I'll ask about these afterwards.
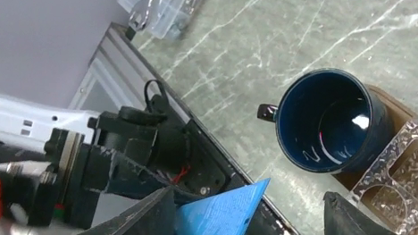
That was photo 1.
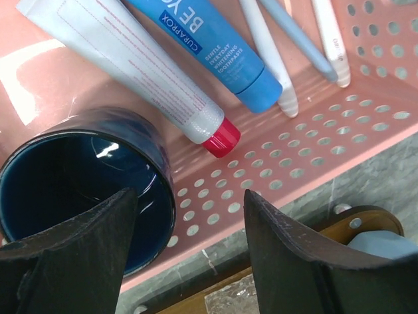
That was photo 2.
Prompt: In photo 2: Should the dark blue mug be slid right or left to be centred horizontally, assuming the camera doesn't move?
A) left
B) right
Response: B)

